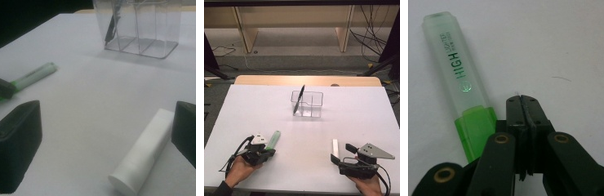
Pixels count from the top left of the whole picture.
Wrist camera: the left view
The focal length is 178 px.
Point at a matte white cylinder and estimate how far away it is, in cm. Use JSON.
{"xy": [144, 155], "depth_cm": 14.9}
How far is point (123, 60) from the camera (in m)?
0.311
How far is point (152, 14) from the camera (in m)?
0.245
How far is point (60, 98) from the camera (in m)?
0.274
